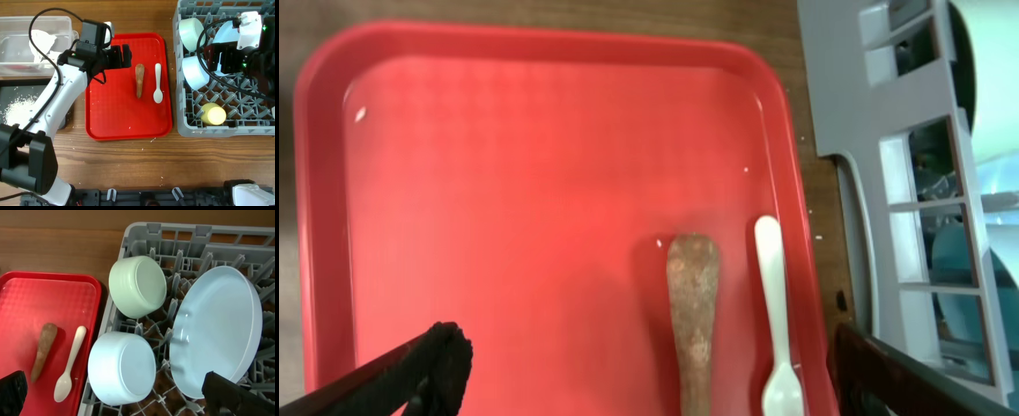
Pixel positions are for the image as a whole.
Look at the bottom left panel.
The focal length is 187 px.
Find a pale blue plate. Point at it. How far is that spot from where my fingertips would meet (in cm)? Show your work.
Where the fingertips would meet: pixel (114, 380), depth ≈ 9.5 cm
Pale blue plate: pixel (220, 324), depth ≈ 27.0 cm
Ahead = object depth − fingertip depth = 27.0 − 9.5 = 17.5 cm
Right of the fingertips ≈ 15.4 cm
Down from the fingertips ≈ -1.7 cm
Straight-line distance = √(ahead² + right² + down²) = √(17.5² + 15.4² + (-1.7)²) = 23.4 cm
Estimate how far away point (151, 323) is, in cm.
38.7
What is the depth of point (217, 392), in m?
0.08
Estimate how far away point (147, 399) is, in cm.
34.0
